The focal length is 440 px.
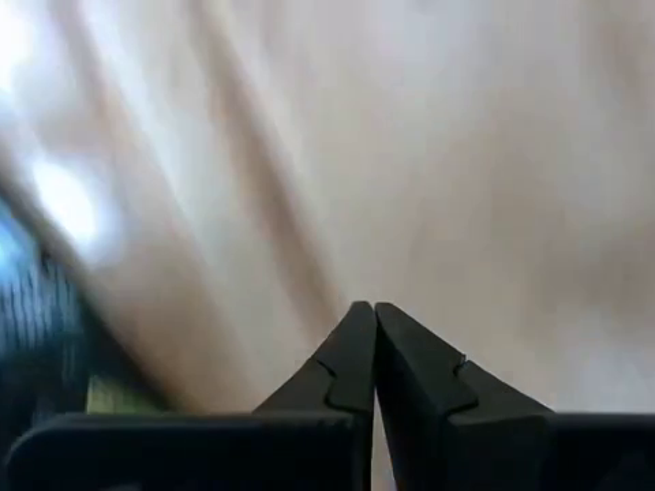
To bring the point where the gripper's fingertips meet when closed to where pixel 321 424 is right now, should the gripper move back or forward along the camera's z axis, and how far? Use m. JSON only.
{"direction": "back", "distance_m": 0.075}

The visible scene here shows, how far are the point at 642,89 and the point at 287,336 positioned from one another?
5.05 inches

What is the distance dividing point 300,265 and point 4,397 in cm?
13.7

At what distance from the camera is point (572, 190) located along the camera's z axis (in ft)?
0.39

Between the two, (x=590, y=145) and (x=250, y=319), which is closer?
(x=590, y=145)

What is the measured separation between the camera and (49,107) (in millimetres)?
171

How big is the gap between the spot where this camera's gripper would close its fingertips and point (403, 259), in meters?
0.04

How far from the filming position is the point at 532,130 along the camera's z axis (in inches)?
4.72

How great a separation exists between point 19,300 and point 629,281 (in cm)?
21.8

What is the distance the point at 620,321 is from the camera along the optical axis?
0.400 ft

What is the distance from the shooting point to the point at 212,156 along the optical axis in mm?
153

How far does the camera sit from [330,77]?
0.14m

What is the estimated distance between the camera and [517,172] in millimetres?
123

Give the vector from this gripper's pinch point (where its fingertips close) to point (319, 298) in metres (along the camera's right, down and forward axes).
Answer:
(-0.016, -0.002, 0.042)

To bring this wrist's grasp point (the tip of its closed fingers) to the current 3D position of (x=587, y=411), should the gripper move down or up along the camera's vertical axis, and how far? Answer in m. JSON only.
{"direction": "down", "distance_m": 0.030}

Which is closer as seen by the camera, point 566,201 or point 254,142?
point 566,201

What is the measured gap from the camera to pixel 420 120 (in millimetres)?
129

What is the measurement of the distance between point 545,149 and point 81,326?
0.18 m

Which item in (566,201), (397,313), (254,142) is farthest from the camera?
(254,142)

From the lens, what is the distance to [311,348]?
0.509 ft

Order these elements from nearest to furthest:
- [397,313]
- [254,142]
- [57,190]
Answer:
[397,313] < [254,142] < [57,190]

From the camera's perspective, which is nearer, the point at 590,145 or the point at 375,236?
the point at 590,145

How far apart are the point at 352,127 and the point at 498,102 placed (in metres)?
0.04

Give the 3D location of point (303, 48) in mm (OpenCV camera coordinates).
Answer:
(-7, -60, 136)

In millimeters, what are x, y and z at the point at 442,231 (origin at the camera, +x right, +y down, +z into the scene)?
(35, -4, 133)

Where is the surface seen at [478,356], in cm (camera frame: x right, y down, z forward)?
(4.8, 3.5, 13.7)
